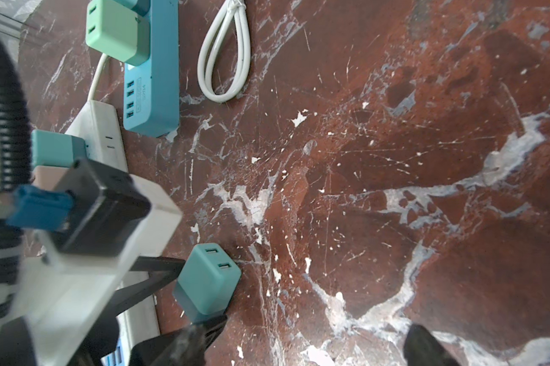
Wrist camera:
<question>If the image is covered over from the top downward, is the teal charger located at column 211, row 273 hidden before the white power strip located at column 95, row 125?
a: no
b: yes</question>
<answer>a</answer>
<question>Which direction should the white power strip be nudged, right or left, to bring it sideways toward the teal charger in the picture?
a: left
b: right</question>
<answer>b</answer>
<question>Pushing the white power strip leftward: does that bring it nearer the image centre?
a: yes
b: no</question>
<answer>b</answer>
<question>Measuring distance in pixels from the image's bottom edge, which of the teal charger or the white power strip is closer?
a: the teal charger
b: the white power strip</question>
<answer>a</answer>
